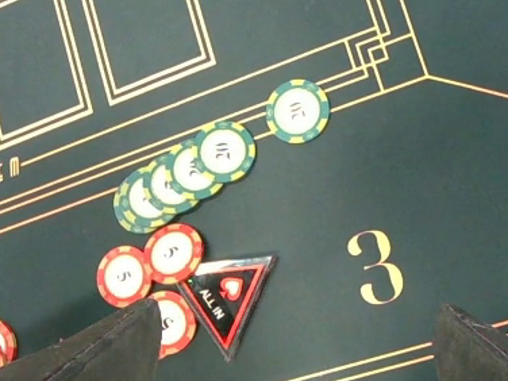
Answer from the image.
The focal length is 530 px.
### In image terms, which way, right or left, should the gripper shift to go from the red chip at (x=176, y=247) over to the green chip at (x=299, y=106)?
right

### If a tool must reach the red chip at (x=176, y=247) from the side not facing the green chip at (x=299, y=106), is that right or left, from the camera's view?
left

